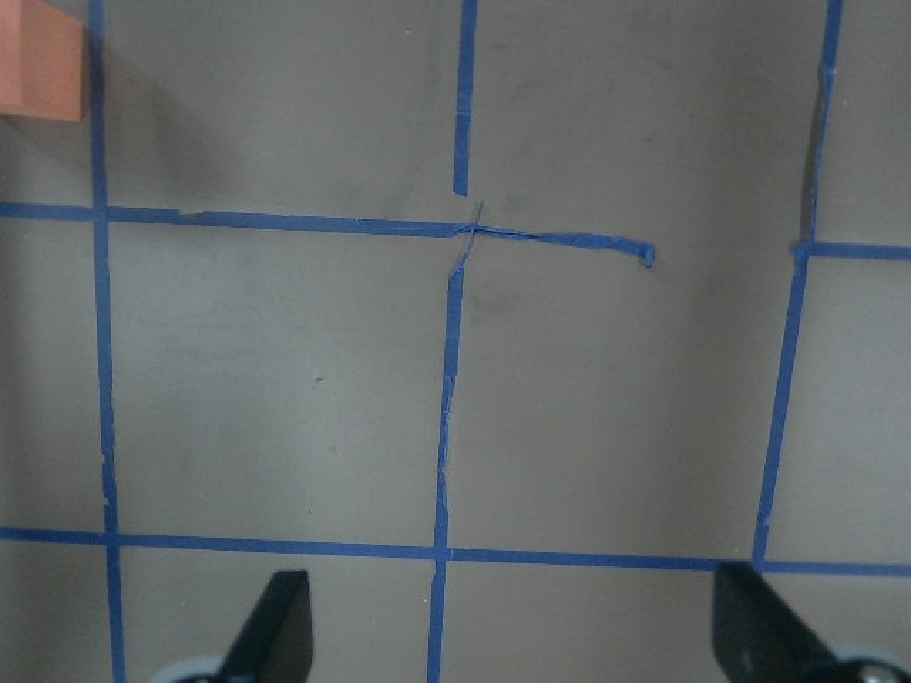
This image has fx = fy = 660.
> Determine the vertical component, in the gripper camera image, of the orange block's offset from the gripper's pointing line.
Up by 21 centimeters.
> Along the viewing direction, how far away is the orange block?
Approx. 39 centimeters.
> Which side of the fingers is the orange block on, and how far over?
Left by 26 centimeters.
